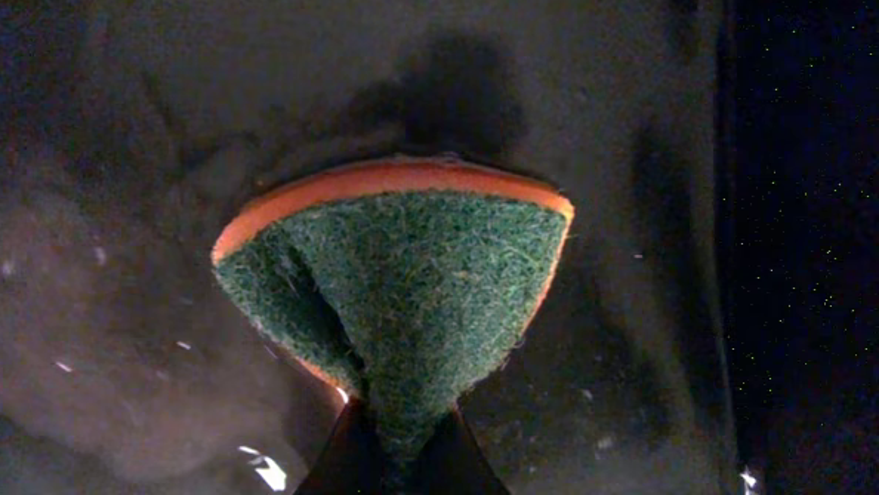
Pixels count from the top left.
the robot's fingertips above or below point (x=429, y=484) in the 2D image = above
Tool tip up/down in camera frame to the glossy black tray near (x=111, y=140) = up
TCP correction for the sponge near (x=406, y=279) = right by 0 cm, up by 3 cm
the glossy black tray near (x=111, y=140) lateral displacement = left by 5 cm
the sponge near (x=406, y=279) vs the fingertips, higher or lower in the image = higher
